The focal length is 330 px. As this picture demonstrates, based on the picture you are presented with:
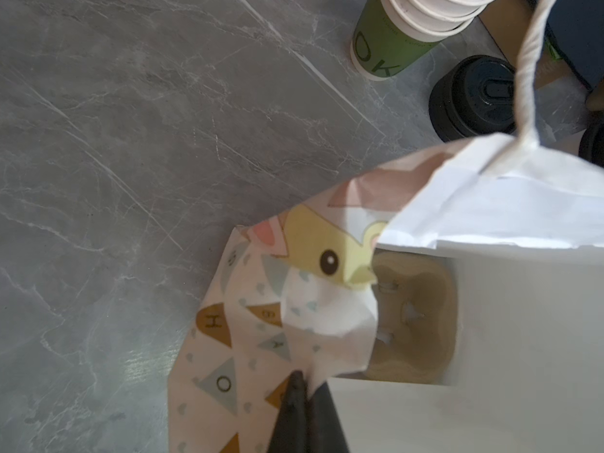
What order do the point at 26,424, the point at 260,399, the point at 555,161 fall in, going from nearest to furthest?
1. the point at 555,161
2. the point at 260,399
3. the point at 26,424

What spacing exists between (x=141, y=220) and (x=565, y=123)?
51.5 cm

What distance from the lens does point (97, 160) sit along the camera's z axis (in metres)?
0.29

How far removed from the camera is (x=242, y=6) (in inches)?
12.84

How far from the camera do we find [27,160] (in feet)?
0.93

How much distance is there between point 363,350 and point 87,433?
308 mm

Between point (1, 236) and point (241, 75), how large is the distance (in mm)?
246

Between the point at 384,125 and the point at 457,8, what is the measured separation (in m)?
0.14

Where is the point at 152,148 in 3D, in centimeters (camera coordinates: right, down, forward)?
(-14.0, -6.9, 30.4)

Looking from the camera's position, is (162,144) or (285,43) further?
(285,43)

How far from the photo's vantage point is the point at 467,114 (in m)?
0.32

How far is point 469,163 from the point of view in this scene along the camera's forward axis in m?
0.07

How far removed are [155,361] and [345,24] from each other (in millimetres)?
372

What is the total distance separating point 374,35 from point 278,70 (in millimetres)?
102

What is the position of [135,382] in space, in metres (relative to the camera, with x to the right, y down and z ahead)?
(-0.144, 0.125, 0.297)

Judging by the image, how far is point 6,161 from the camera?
0.918 ft

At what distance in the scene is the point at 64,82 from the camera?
29.0 cm

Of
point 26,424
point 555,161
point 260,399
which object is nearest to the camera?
point 555,161

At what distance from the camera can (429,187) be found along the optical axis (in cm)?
7.7

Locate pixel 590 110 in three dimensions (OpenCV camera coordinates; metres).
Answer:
(0.386, -0.146, 0.421)

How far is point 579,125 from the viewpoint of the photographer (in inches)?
16.37

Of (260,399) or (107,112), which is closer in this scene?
(260,399)
